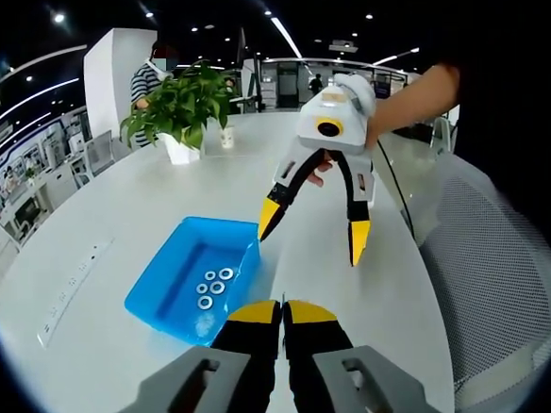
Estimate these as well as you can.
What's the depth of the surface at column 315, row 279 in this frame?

24.2 centimetres.

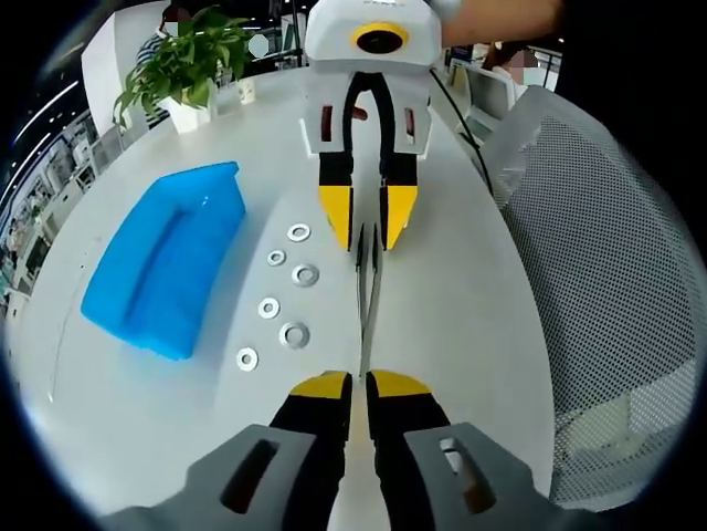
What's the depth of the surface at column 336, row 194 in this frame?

14.1 centimetres.

